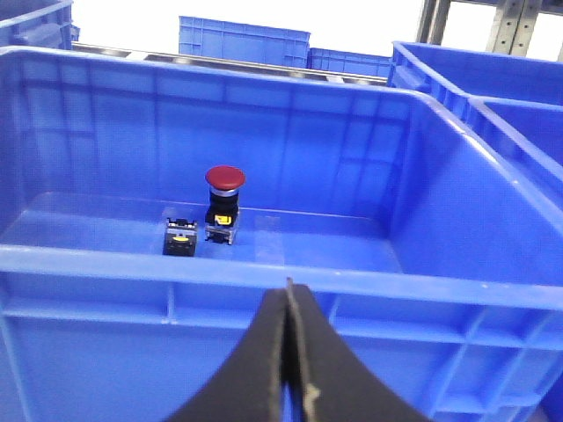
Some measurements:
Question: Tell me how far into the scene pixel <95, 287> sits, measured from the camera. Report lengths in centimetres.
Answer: 16.5 centimetres.

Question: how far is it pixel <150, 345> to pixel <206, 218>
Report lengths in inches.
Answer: 9.8 inches.

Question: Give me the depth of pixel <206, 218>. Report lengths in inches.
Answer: 16.9 inches.

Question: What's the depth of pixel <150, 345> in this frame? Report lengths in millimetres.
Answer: 185 millimetres.

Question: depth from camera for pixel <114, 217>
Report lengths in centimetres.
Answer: 45.1 centimetres.

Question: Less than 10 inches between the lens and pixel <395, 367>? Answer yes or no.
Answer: Yes.

